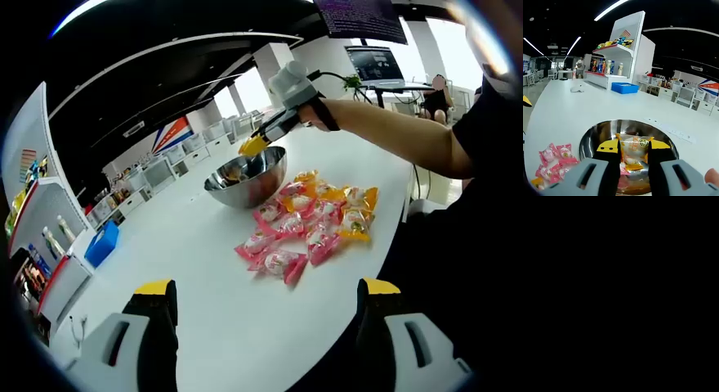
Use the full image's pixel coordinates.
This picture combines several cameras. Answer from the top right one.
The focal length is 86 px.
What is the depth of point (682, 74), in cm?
677.1
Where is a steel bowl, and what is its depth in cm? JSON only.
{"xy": [594, 137], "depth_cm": 16.6}
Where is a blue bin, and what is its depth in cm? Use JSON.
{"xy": [625, 87], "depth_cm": 86.5}
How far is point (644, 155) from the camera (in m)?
0.092
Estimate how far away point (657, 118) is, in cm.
46.7
